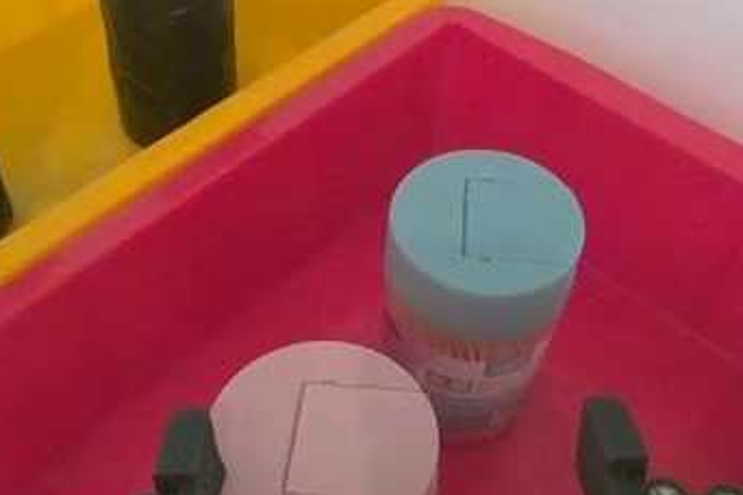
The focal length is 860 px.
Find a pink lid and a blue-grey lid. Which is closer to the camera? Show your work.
Pink lid: pixel (363, 465), depth ≈ 15.9 cm
Blue-grey lid: pixel (483, 248), depth ≈ 19.3 cm
Comparison: 15.9 < 19.3
Answer: pink lid
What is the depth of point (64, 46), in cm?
36.0
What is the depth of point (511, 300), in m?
0.189
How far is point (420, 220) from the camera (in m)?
0.197
